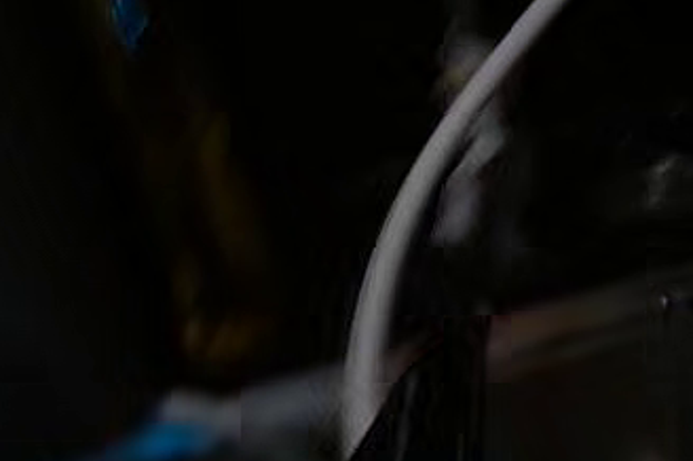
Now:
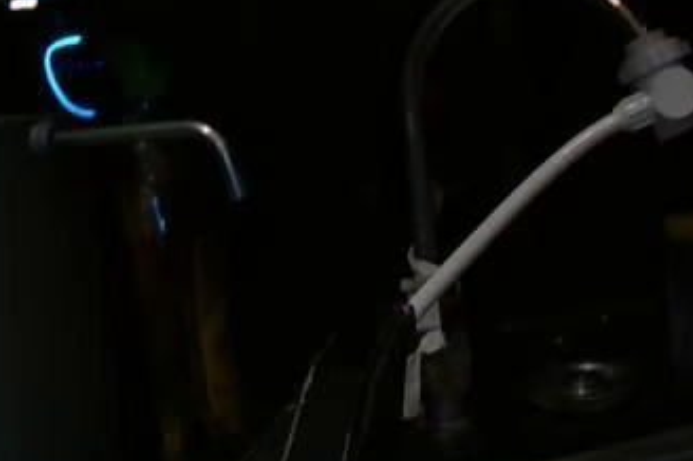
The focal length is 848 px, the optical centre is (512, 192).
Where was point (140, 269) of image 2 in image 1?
[114, 82]
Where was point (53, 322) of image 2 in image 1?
[7, 153]
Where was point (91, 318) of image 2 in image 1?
[59, 145]
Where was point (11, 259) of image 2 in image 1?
out of view
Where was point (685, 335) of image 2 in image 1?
out of view
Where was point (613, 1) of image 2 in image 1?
out of view
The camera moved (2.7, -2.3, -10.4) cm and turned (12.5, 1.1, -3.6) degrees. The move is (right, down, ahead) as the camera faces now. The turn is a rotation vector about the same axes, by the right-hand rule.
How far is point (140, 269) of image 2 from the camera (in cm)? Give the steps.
Same point in image 1: (114, 82)
Lens distortion: small
Without the rotation = (114, 82) rotated by (-12.5, -1.1, 3.6) degrees = (99, 242)
Disparity in x = 99 − 140 = -41 px
Pixels from centre = 99 − 512 = -413 px
Depth = (focal length × move right − pixels from centre × move ahead) / disparity = (848 × 2.7 − (-413) × (-10.4)) / (-41) = (2289.6 − 4295.2) / (-41) = -2005.6 / (-41) = 48.9 cm
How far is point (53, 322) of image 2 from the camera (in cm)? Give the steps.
Same point in image 1: (7, 153)
Lens distortion: small
Without the rotation = (7, 153) rotated by (-12.5, -1.1, 3.6) degrees = (-23, 307)
Disparity in x = -23 − 53 = -76 px
Pixels from centre = -23 − 512 = -535 px
Depth = (focal length × move right − pixels from centre × move ahead) / disparity = (848 × 2.7 − (-535) × (-10.4)) / (-76) = (2289.6 − 5564) / (-76) = -3274.4 / (-76) = 43.1 cm
